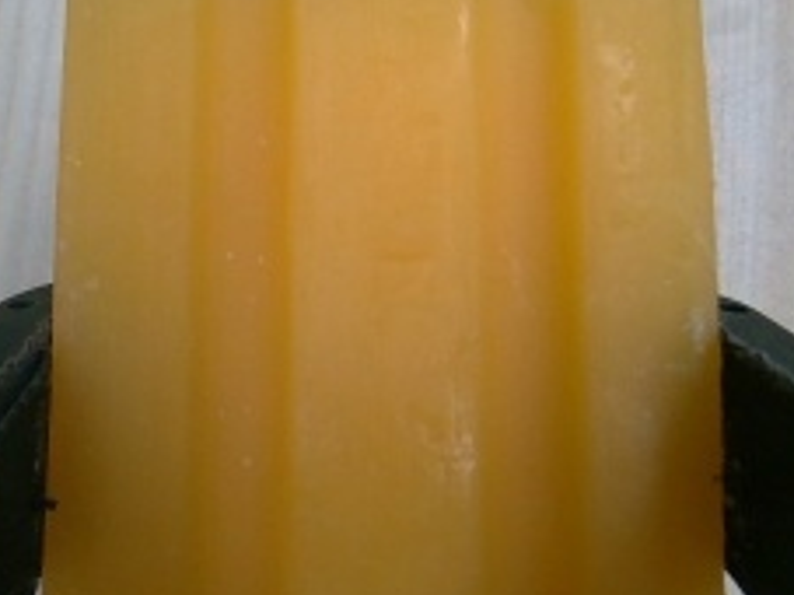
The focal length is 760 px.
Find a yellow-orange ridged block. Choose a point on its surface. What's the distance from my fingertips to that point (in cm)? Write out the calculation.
Where the fingertips would meet: pixel (362, 330), depth ≈ 11.4 cm
Yellow-orange ridged block: pixel (386, 376), depth ≈ 7.0 cm
Ahead = object depth - fingertip depth = 7.0 - 11.4 = -4.4 cm
Right of the fingertips ≈ -0.1 cm
Down from the fingertips ≈ 0.1 cm
Straight-line distance = √(ahead² + right² + down²) = √((-4.4)² + (-0.1)² + 0.1²) = 4.4 cm
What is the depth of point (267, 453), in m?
0.070
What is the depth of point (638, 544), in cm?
7.0
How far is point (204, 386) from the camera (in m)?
0.071
